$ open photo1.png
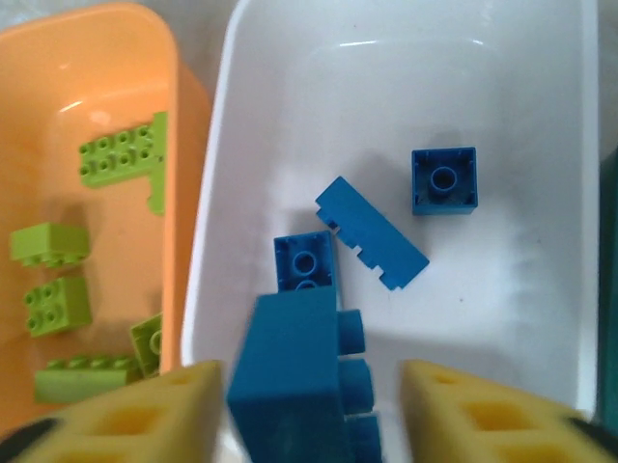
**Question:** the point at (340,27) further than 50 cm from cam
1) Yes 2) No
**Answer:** 2

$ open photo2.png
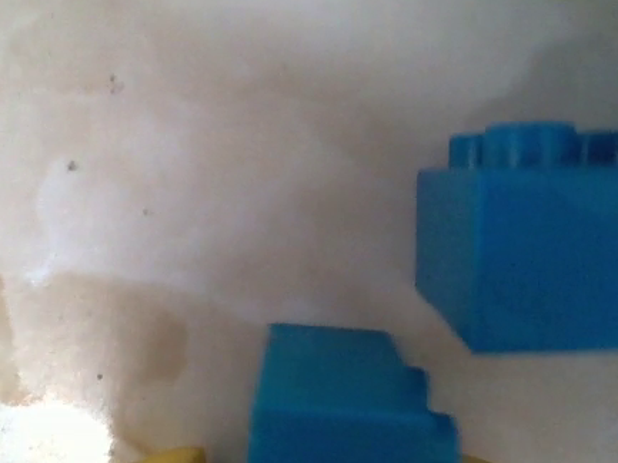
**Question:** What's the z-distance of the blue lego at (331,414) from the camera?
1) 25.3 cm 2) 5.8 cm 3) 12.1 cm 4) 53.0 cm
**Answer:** 2

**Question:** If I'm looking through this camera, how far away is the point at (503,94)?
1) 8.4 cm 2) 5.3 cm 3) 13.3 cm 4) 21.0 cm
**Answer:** 1

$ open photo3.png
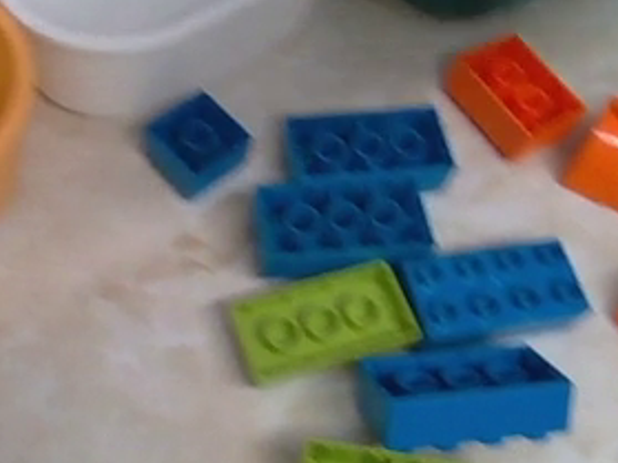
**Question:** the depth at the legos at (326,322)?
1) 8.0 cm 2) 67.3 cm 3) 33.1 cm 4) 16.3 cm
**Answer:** 3

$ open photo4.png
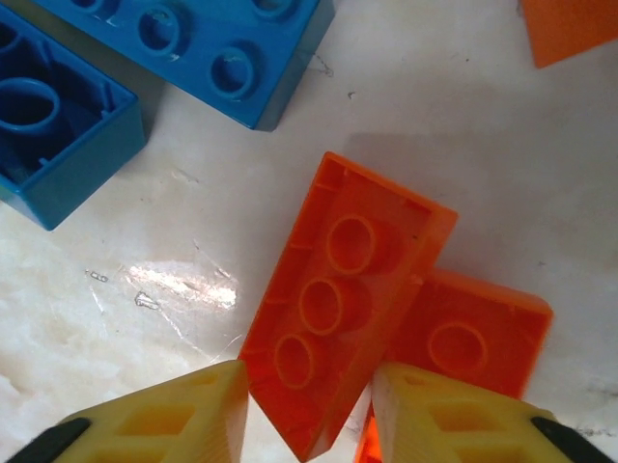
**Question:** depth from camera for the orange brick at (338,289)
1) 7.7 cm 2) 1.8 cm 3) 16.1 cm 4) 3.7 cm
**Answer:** 1

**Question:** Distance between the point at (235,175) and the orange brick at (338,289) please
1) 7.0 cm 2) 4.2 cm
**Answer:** 2

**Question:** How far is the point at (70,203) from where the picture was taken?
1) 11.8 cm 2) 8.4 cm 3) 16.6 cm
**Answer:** 2

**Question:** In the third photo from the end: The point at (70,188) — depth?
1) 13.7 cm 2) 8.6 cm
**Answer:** 2

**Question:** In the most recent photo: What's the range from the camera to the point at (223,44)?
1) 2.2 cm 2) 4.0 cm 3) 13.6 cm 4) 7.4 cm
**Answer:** 4

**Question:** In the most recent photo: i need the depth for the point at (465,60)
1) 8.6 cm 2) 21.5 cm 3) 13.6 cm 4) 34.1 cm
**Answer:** 1

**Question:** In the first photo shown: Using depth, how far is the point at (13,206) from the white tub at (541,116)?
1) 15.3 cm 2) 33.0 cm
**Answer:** 2

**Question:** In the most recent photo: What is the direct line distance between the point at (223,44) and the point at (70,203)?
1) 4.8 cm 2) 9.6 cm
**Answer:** 1

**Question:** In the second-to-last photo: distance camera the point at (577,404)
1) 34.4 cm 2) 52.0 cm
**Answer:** 1

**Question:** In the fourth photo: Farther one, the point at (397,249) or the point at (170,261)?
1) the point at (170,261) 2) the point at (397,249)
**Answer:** 1

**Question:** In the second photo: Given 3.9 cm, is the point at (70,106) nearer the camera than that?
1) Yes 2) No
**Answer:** 2

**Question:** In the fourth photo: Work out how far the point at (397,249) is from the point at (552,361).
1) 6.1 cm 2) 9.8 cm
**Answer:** 1

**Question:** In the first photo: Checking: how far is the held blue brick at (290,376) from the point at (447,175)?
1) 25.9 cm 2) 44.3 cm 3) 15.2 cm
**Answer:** 3

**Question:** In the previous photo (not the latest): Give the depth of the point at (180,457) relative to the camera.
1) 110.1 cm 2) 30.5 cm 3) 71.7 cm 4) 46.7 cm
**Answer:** 2

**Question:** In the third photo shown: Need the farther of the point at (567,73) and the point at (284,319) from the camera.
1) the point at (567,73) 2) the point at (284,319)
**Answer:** 1

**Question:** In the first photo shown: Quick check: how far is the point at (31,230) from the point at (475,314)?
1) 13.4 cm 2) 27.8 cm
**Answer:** 2

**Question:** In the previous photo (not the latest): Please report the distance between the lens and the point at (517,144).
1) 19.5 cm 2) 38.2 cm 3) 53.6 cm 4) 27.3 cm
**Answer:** 2

